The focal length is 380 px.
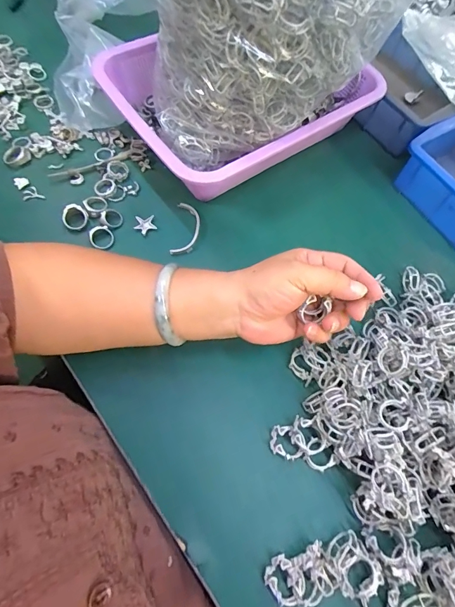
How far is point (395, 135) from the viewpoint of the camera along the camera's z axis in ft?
1.464

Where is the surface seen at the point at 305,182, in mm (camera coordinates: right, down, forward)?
(98, -153, 447)

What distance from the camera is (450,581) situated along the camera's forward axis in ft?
0.912

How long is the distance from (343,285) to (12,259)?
0.258 m

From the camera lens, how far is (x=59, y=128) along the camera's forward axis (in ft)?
1.442

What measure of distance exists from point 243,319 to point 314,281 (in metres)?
0.061

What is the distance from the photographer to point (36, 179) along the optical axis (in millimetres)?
416

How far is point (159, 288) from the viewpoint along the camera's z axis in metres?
0.299

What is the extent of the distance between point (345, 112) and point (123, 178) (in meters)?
0.265

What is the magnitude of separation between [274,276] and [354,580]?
9.36 inches

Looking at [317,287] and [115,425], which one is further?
[115,425]

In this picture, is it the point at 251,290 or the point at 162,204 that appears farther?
the point at 162,204

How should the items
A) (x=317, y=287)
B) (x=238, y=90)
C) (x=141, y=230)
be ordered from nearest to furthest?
(x=317, y=287), (x=238, y=90), (x=141, y=230)

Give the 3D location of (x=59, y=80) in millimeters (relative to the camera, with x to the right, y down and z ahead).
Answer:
(-201, -267, 428)

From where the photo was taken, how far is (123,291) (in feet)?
0.971

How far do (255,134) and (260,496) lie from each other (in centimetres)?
32.8

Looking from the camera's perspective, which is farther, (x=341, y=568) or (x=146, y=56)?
(x=146, y=56)

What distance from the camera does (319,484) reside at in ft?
1.092

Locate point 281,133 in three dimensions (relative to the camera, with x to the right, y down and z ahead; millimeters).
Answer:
(56, -177, 364)

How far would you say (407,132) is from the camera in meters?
0.432

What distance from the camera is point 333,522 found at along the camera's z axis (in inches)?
12.83

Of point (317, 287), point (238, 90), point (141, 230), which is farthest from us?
point (141, 230)

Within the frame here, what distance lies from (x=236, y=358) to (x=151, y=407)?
0.280 feet
